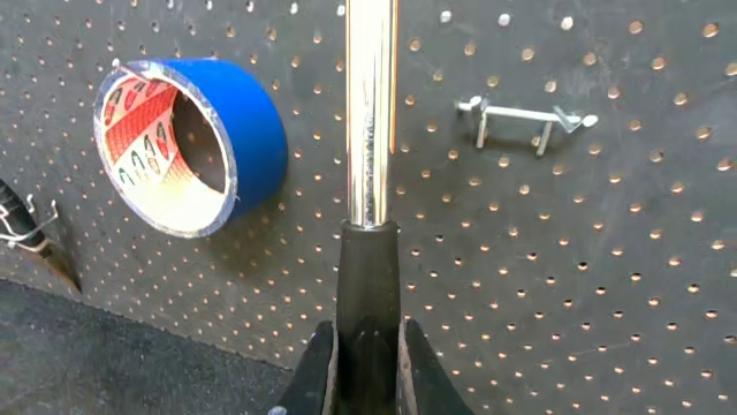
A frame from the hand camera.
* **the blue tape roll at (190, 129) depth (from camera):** 0.243 metres
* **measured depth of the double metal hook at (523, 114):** 0.178 metres
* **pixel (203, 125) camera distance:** 0.238 metres
